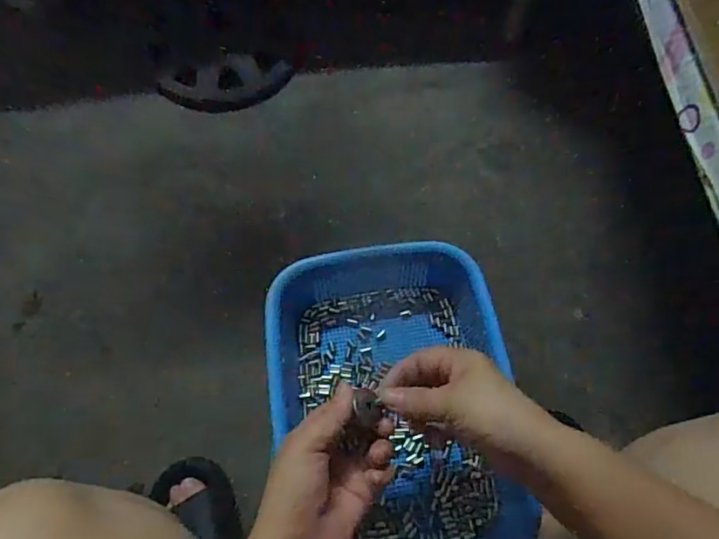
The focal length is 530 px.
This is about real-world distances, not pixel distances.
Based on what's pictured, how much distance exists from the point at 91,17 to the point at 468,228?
72.5 cm

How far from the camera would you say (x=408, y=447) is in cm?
49.5

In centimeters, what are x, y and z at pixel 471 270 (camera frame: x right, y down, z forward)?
(10.8, 0.2, 50.3)

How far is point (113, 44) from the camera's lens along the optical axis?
95.3cm

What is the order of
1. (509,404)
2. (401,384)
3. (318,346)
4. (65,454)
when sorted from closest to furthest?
(509,404) → (401,384) → (318,346) → (65,454)

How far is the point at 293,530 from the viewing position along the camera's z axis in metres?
0.339

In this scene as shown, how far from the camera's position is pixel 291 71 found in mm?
1023

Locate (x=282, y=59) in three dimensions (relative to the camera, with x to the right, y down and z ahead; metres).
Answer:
(-0.141, -0.391, 1.020)

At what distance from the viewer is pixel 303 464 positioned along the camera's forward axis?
0.357 m

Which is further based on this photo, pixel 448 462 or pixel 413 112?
pixel 413 112

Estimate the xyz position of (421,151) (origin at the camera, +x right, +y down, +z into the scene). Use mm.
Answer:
(120, -220, 997)

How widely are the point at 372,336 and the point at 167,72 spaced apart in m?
0.708

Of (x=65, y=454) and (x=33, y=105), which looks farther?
(x=33, y=105)

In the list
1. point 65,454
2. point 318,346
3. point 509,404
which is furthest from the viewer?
point 65,454

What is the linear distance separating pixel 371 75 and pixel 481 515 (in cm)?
81.1

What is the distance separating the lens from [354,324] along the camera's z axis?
0.549m

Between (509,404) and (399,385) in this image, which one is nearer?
(509,404)

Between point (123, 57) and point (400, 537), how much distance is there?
0.901 meters

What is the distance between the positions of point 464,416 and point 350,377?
195 mm

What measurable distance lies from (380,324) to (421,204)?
0.449 m

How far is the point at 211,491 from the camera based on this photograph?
2.328 feet

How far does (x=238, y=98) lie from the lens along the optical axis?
3.272 ft

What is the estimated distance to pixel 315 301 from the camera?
0.558 meters
